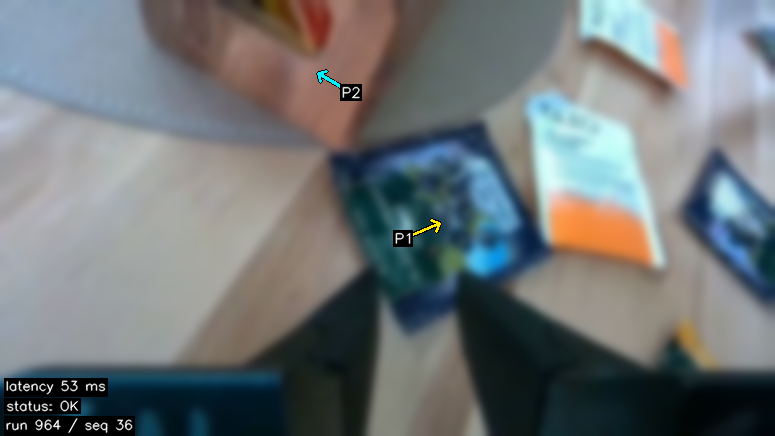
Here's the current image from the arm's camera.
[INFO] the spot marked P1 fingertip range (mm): 42
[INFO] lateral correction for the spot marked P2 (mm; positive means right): -32
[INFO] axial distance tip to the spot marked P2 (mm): 28
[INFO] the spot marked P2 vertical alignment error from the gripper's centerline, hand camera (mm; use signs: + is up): +57
